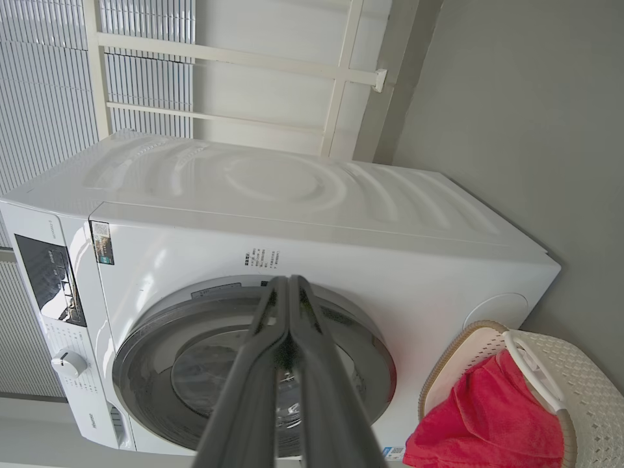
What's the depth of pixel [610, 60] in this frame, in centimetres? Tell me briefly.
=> About 49.6 cm from the camera.
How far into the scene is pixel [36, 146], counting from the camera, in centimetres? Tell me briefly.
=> Pixel [36, 146] sits about 119.3 cm away.
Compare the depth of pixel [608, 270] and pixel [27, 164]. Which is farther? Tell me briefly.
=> Pixel [27, 164], it's more distant.
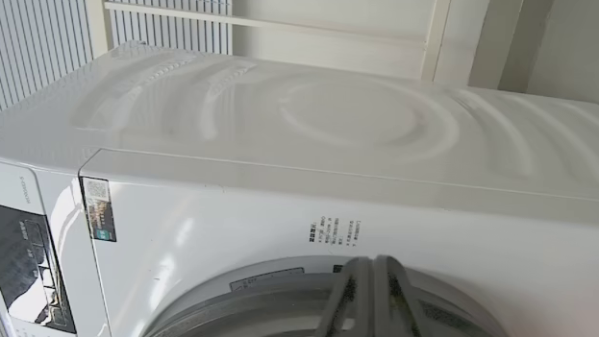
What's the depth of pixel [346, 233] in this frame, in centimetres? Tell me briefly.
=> About 43.3 cm from the camera.
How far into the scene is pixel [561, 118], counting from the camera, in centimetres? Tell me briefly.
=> Pixel [561, 118] sits about 67.3 cm away.
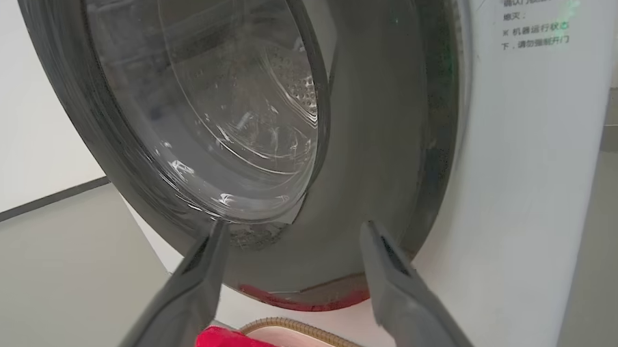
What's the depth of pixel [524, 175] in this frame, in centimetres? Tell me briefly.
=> About 20.7 cm from the camera.
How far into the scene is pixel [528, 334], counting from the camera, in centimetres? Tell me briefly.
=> Pixel [528, 334] sits about 26.4 cm away.
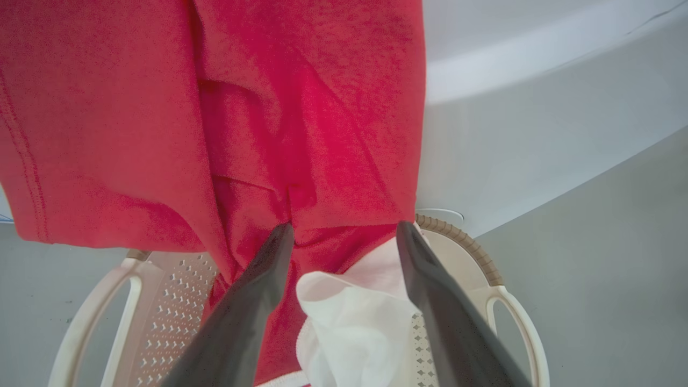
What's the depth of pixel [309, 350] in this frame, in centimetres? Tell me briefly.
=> About 17.6 cm from the camera.
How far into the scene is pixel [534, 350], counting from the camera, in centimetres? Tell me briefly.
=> Pixel [534, 350] sits about 18.7 cm away.
